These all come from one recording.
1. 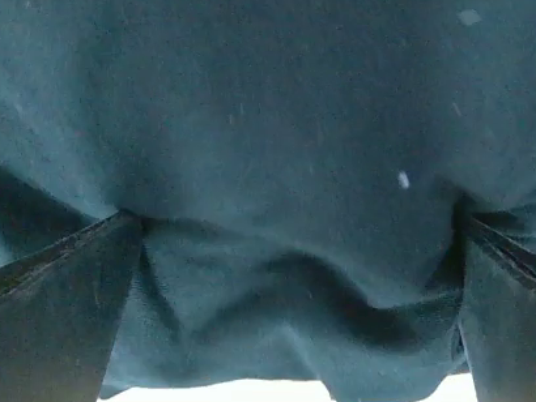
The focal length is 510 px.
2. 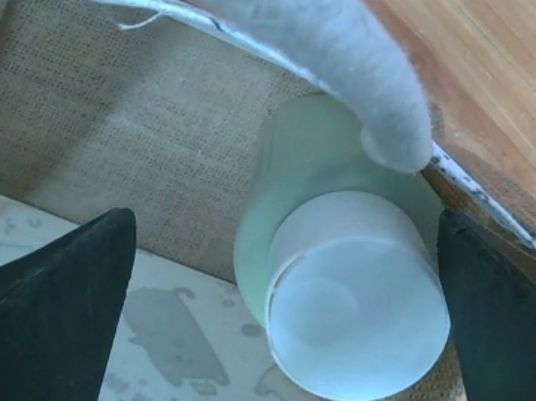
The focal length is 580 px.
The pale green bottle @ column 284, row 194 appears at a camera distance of 16.3 centimeters.
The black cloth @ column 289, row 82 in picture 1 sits 11.4 centimeters from the camera.
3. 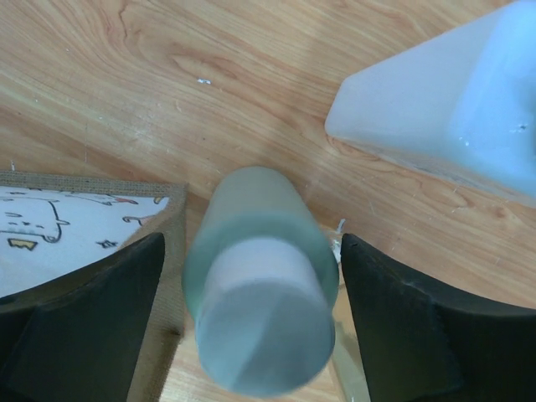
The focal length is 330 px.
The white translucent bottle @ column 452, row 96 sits 9.3 centimeters from the camera.
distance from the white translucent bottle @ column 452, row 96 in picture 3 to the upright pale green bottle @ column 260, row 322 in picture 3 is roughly 8.7 centimeters
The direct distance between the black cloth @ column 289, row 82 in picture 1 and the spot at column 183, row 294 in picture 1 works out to 7.2 centimeters.
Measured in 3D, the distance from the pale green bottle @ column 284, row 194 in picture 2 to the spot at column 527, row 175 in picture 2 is 18.7 centimeters.
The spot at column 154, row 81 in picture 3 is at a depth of 23.2 centimeters.
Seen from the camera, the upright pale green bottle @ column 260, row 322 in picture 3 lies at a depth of 10.0 centimeters.
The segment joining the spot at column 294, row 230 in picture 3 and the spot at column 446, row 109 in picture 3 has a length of 6.8 centimeters.
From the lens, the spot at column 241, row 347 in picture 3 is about 10.2 centimeters away.
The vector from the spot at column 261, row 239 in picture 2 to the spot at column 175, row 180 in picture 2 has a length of 14.5 centimeters.
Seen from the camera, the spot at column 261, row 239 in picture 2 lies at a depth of 16.4 centimeters.
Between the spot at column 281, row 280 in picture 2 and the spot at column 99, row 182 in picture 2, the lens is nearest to the spot at column 281, row 280 in picture 2.
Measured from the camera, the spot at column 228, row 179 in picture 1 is 12.5 centimeters away.
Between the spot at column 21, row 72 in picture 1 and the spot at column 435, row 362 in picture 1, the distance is 13.7 centimeters.
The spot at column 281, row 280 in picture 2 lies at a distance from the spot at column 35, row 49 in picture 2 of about 20.1 centimeters.
